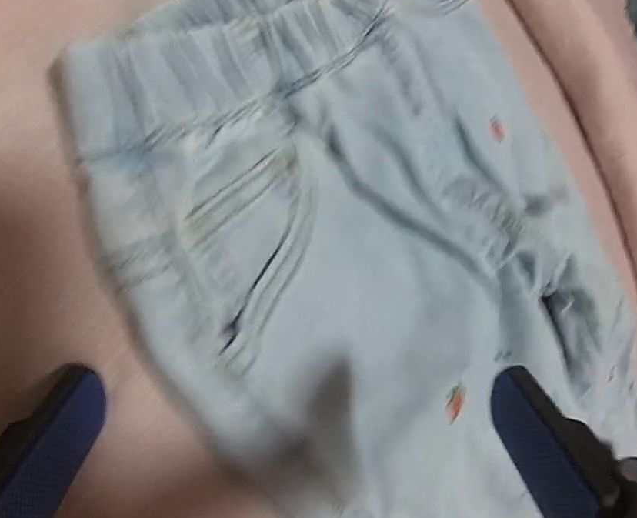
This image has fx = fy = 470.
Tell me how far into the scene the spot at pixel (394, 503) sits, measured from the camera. 149 millimeters.
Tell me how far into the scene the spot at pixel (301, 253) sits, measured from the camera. 148 millimeters.
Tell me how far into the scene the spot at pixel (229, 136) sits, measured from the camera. 134 millimeters.
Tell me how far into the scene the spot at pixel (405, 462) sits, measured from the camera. 155 millimeters.
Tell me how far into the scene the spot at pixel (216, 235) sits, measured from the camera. 130 millimeters.
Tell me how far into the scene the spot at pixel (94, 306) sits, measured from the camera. 104 millimeters.
